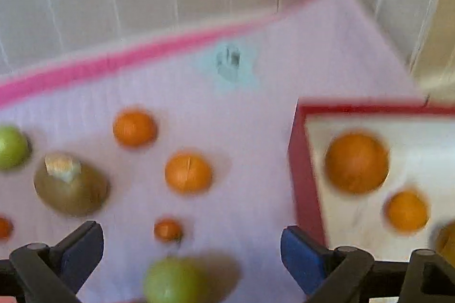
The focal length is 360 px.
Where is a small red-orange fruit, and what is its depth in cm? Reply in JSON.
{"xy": [168, 229], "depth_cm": 27.3}
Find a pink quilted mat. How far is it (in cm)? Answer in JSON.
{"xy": [268, 92], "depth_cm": 37.5}
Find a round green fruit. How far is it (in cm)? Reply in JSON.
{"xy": [176, 287], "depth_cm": 22.5}
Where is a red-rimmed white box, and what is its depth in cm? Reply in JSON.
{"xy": [307, 188], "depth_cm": 26.1}
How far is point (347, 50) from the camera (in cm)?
37.6
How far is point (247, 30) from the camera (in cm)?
41.6
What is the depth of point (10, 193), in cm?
31.6
